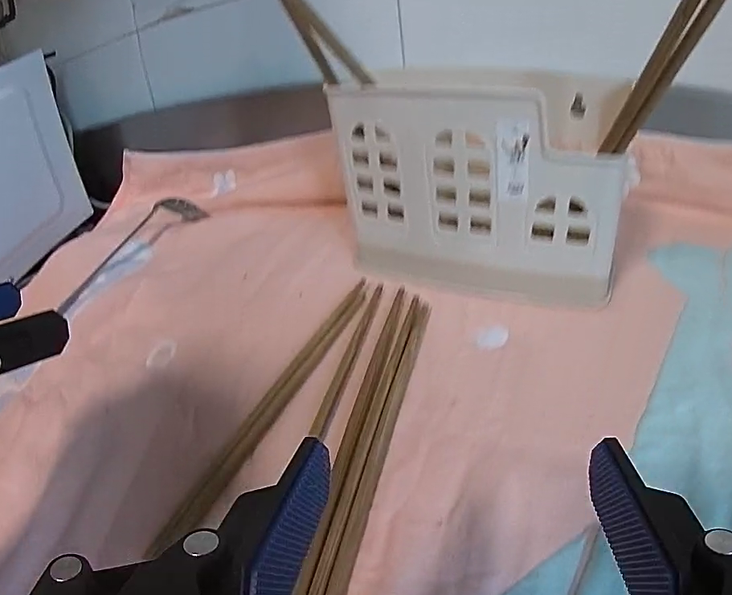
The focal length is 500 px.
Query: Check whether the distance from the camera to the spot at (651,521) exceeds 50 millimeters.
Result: yes
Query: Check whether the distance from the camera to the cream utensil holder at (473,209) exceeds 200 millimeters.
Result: yes
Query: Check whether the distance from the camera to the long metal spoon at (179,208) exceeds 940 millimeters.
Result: no
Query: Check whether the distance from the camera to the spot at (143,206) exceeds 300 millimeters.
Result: yes
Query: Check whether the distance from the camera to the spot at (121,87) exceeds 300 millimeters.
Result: yes
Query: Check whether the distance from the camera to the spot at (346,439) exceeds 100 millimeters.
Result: yes
